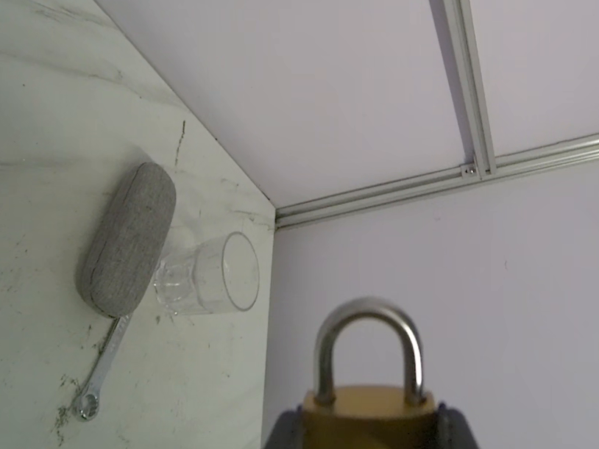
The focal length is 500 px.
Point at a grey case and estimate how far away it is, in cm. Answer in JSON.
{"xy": [123, 257], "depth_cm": 46.7}
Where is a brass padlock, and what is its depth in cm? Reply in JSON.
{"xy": [368, 426], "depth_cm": 7.7}
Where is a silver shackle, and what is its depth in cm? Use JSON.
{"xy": [368, 306], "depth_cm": 9.4}
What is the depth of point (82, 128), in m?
0.494
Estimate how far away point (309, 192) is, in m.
0.903
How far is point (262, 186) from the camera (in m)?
0.875
